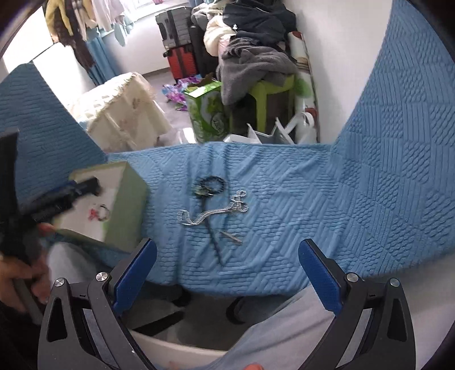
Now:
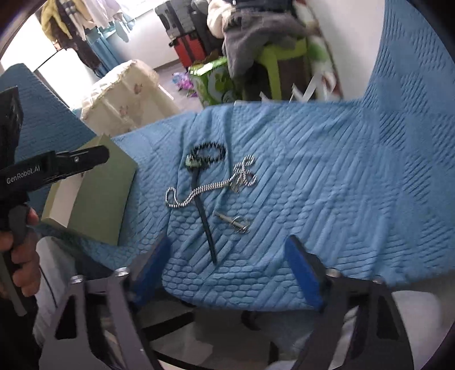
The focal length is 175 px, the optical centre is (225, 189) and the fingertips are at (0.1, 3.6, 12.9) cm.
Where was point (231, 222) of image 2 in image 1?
[231, 237]
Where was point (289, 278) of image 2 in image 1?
[269, 273]
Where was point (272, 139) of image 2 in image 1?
[260, 177]
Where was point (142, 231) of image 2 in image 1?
[160, 242]
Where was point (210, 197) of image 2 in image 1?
[215, 219]
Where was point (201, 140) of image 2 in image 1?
[206, 173]
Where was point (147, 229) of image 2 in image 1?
[165, 241]
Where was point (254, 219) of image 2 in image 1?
[246, 235]
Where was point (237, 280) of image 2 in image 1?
[236, 275]
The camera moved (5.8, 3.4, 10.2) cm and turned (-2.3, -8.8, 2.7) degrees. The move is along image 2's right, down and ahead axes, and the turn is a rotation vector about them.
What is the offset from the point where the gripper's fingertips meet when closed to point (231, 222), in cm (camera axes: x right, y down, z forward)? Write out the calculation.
Match in image 1: (231, 237)
Lens distortion: small
Corrected for the turn = (231, 237) rotated by (2.3, 8.8, -2.7) degrees = (260, 229)
Disparity in x = 260 - 231 = 29 px
Pixels from centre = 260 - 225 = 35 px
Depth = (focal length * move right - pixels from centre * move ahead) / disparity = (175 * 5.8 - 35 * 10.2) / 29 = (1015 - 357) / 29 = 658 / 29 = 22.7 cm
Right of the camera = (x - centre x) * depth / focal length = (231 - 225) * 22.7 / 175 = 0.8 cm
Down from the camera = (y - centre y) * depth / focal length = (222 - 189) * 22.7 / 175 = 4.3 cm
Offset = (right, down, depth) - fingertips = (0.8, 4.3, 22.7) - (0.1, 3.6, 12.9) = (0.7, 0.7, 9.8) cm
Between the fingers? no
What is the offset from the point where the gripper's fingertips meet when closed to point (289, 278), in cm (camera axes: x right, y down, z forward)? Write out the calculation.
Match in image 1: (269, 273)
Lens distortion: too large to triangulate
Depth: about 17.7 cm
Right of the camera: about 7.5 cm
Down from the camera: about 10.5 cm
Offset = (right, down, depth) - fingertips = (7.5, 10.5, 17.7) - (0.1, 3.6, 12.9) = (7.4, 6.9, 4.8) cm
Between the fingers? no
